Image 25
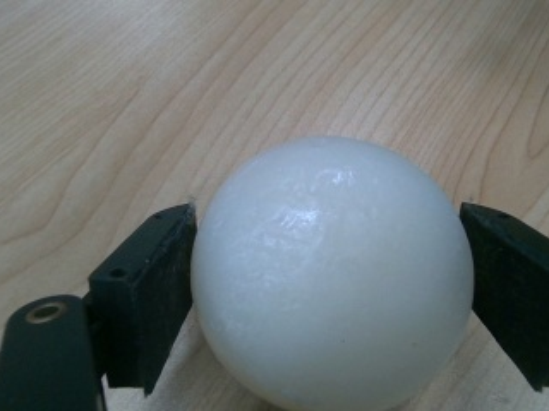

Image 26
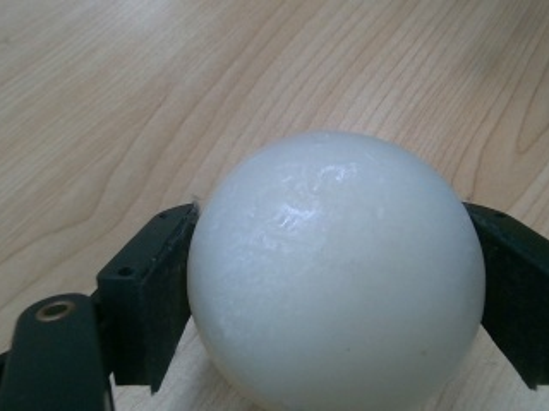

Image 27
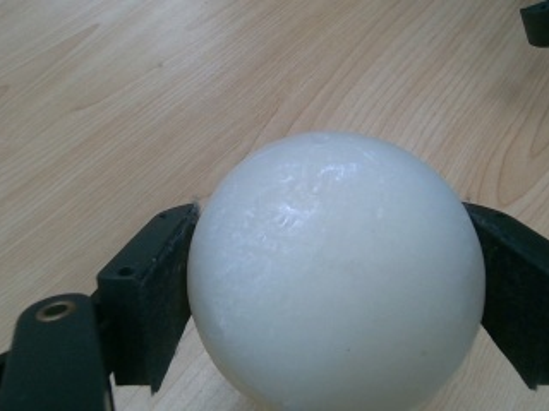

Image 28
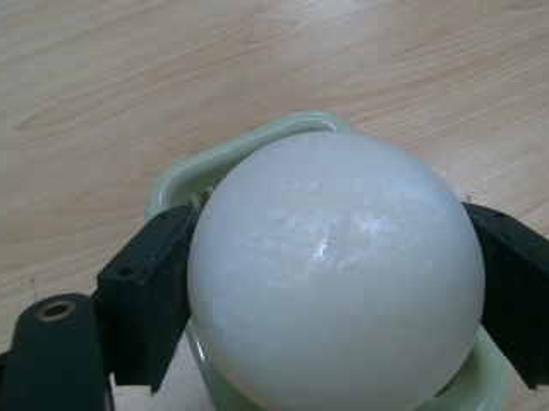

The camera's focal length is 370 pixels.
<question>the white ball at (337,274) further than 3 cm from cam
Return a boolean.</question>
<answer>True</answer>
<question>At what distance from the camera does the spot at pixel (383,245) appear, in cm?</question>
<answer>6.9 cm.</answer>
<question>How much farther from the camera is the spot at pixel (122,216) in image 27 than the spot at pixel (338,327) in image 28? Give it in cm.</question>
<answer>12.6 cm.</answer>
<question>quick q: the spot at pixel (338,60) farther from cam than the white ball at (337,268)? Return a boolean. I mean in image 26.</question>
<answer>True</answer>
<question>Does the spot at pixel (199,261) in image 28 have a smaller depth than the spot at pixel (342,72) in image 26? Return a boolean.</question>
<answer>True</answer>
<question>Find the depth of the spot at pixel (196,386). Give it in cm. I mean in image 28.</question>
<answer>13.6 cm.</answer>
